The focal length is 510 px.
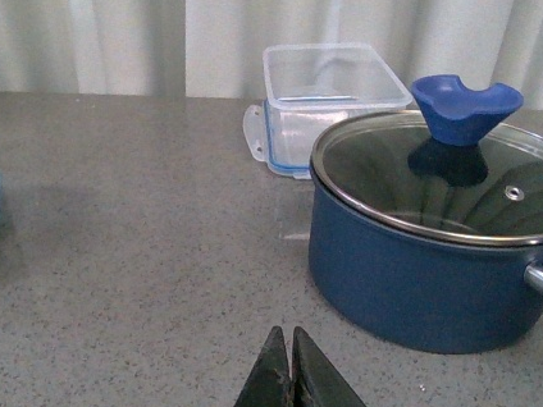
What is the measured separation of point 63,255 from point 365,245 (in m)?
0.224

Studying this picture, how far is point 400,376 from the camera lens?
289mm

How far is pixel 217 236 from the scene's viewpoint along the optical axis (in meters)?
0.401

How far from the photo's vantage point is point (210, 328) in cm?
31.4

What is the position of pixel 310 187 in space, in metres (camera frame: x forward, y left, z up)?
(0.478, -0.035, 0.014)

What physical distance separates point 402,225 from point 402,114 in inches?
5.72

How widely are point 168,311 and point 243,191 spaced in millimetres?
168

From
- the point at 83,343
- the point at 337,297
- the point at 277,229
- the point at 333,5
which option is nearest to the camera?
the point at 83,343

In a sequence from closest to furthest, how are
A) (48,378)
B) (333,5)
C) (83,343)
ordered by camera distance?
(48,378) → (83,343) → (333,5)

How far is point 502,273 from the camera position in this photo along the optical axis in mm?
266

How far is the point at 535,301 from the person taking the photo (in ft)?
0.957

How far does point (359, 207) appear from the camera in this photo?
0.915 ft

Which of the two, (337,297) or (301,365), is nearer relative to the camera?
(301,365)

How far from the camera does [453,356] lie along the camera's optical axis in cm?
30.5

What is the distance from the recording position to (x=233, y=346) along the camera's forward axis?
301 millimetres

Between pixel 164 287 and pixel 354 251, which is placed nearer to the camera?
pixel 354 251

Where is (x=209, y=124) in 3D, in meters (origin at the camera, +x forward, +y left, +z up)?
(0.600, 0.073, 0.092)

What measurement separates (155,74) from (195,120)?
0.115m

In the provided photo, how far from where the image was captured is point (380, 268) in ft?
0.939

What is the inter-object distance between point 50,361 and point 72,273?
0.083m

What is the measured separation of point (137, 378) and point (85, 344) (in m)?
0.043

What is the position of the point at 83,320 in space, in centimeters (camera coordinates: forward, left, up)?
(31.2, 11.9, -7.4)
